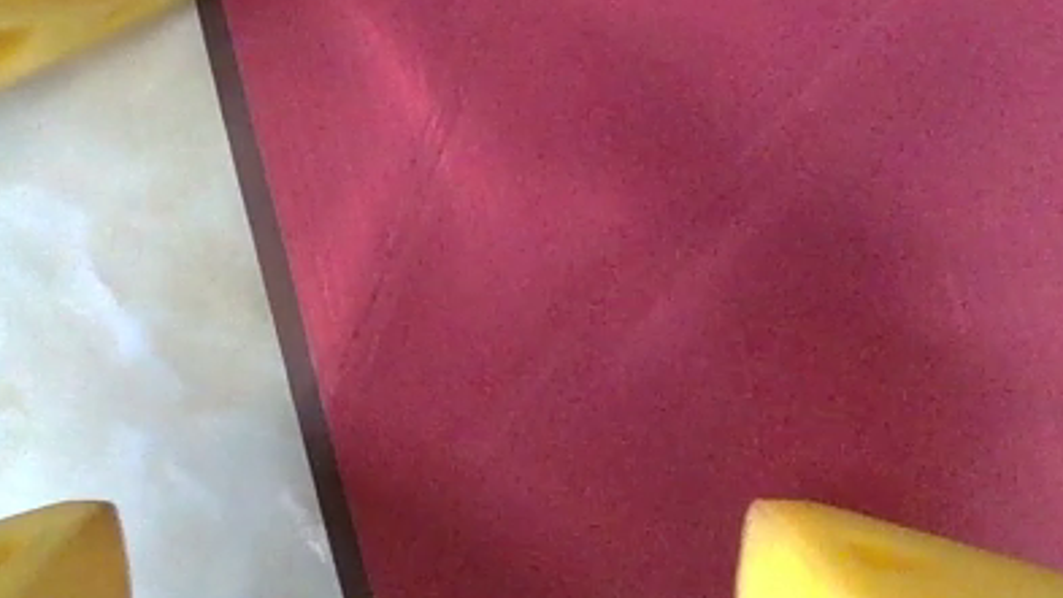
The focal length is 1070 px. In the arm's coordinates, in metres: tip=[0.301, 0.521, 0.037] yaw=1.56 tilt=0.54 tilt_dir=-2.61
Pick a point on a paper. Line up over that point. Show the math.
Paper: at (780, 115)
Where the gripper would land: (497, 477)
Gap right in the picture ≈ 0.030 m
Gap up in the picture ≈ 0.038 m
Picture right, in the arm's axes = (cos(yaw), sin(yaw)) = (cos(1.56), sin(1.56)) = (0.011, 1.000)
Picture up, in the arm's axes = (-sin(yaw), cos(yaw)) = (-1.000, 0.011)
Move = gap right * picture right + gap up * picture up = 0.030 * (0.011, 1.000) + 0.038 * (-1.000, 0.011) = (-0.038, 0.030) m
Goal = tip + move = (0.301, 0.521) + (-0.038, 0.030) = (0.263, 0.551) m
Distance to move = sqrt((-0.038)^2 + 0.030^2) = 0.048 m
Lined up before moving (within 0.02 m)? 0.048 >= 0.02, so no
